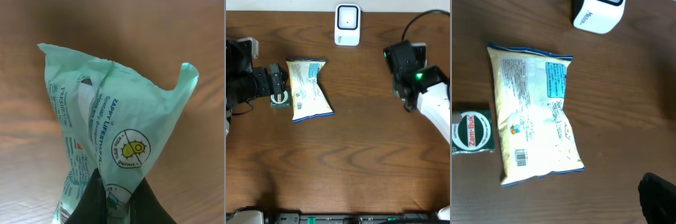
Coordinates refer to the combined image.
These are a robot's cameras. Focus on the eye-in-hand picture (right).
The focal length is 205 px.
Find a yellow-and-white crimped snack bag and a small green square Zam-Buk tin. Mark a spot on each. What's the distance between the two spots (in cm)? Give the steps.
Yellow-and-white crimped snack bag: pixel (533, 119), depth: about 30.6 cm
Small green square Zam-Buk tin: pixel (470, 131), depth: about 29.3 cm
Offset in the image plane: about 9.1 cm
Depth offset = 30.6 - 29.3 = 1.3 cm
Straight-line distance = sqrt(offset in the image plane^2 + depth offset^2) = sqrt(9.1^2 + 1.3^2) = 9.2 cm
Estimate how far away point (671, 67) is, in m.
0.501
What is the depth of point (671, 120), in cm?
47.1
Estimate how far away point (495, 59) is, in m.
0.302
